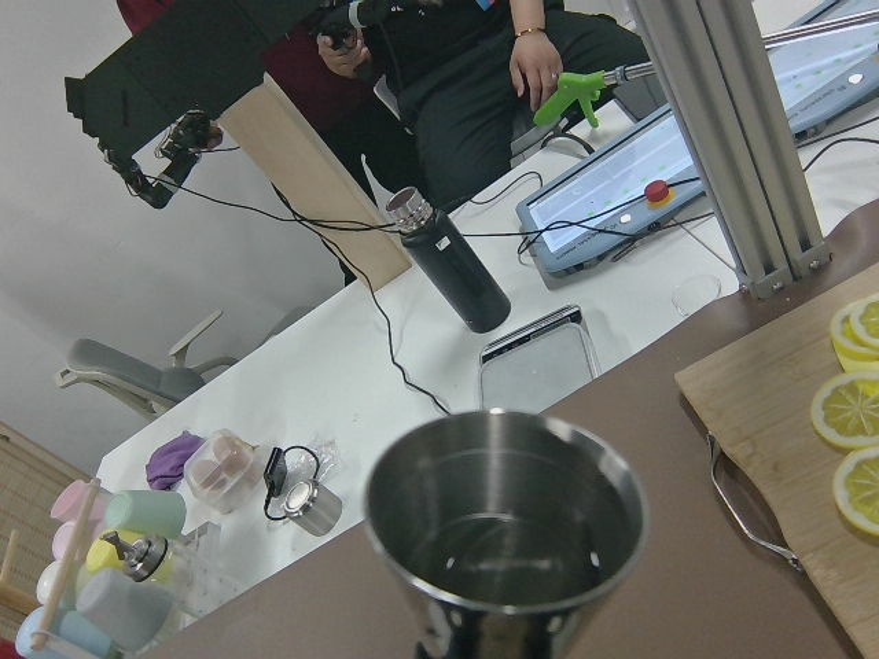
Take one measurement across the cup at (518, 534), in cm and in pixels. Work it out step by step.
Actual size ≈ 8.4 cm
Opposite edges: (368, 534), (644, 534)
Apparent size = 644 − 368 = 276 px
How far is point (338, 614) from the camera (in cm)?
57.2
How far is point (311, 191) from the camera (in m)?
1.059
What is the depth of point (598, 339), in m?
0.772
